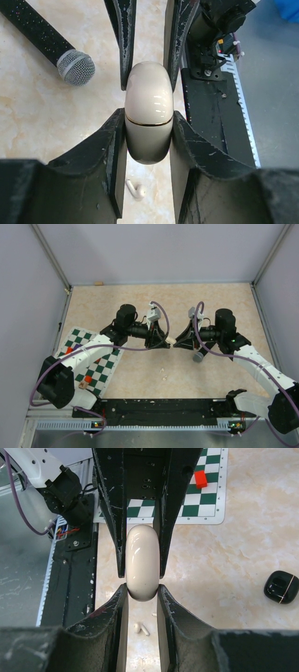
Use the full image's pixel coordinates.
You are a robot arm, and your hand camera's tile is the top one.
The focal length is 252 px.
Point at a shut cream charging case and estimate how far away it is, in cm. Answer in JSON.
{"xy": [148, 103], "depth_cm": 11.0}
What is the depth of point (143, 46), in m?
0.468
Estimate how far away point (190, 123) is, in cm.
42.6
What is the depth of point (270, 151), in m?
0.455
